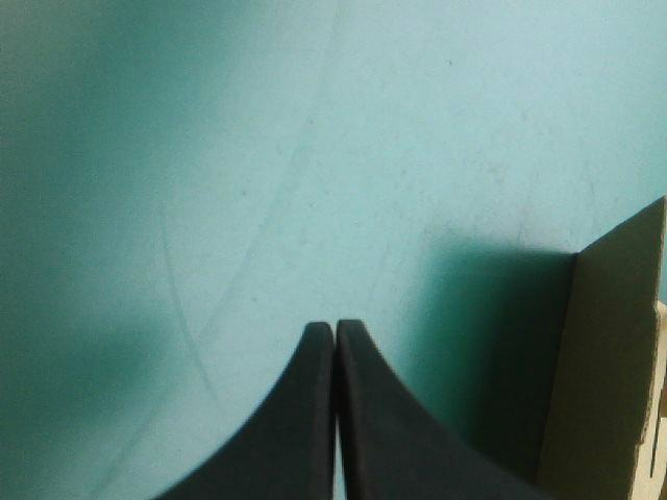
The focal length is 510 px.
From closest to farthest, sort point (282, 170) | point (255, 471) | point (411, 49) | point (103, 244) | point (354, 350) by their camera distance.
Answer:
point (255, 471), point (354, 350), point (103, 244), point (282, 170), point (411, 49)

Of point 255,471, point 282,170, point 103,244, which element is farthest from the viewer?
point 282,170

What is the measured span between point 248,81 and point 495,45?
0.595 feet

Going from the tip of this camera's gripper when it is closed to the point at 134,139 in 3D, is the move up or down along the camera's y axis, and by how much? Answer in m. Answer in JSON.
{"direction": "up", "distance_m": 0.069}

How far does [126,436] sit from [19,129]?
131 mm

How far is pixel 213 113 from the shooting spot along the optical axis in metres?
0.247

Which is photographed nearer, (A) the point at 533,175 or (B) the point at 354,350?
(B) the point at 354,350

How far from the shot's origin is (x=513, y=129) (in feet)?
1.119

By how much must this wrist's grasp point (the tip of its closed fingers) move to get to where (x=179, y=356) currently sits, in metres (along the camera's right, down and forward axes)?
(-0.066, 0.025, 0.102)

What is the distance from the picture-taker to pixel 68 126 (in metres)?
0.217

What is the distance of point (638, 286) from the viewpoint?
0.267m

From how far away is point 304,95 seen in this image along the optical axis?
0.273 meters

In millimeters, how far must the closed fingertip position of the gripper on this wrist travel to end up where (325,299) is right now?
138

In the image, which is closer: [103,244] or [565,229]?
[103,244]

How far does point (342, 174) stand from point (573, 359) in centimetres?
17.6

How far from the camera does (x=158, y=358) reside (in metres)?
0.218

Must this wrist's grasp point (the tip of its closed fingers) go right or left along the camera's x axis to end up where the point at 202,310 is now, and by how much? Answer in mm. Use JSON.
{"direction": "left", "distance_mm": 58}

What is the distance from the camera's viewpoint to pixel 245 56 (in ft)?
0.854

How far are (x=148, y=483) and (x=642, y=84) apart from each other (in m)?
0.442

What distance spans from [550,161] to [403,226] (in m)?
0.134

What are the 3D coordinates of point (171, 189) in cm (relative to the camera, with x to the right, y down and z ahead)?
(-7.1, -1.6, 23.2)

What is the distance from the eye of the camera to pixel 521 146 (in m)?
0.342

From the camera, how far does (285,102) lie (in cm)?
26.6

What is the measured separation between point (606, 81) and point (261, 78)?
0.922ft

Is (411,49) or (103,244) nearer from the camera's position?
(103,244)

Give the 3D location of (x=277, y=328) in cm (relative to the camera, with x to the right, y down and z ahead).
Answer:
(-2.5, 5.0, 24.4)

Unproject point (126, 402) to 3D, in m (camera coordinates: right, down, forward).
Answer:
(-0.082, 0.072, 0.210)
